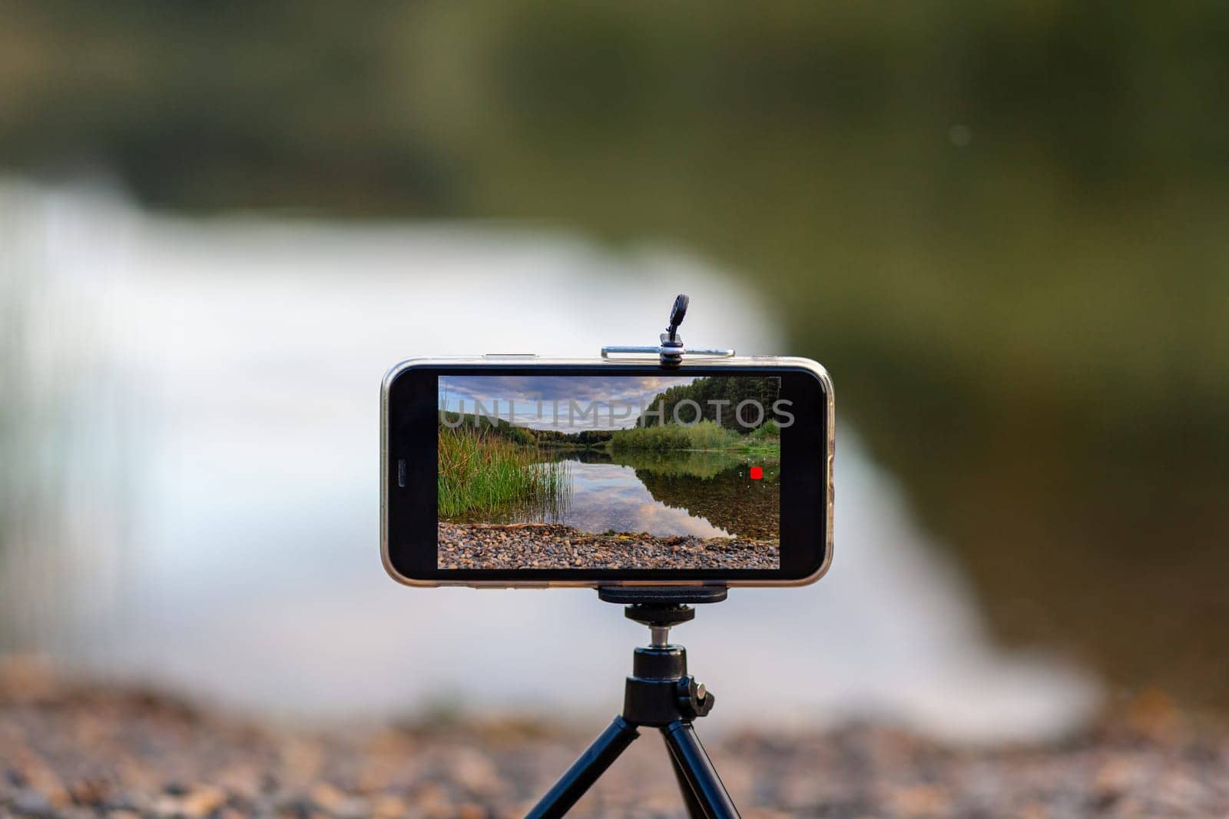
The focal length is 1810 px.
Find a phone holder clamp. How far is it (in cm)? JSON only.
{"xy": [670, 342], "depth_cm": 58.3}
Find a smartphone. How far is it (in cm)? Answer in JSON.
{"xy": [605, 471], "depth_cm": 59.4}
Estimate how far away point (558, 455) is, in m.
0.597
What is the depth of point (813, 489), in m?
0.593
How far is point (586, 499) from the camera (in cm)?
59.0
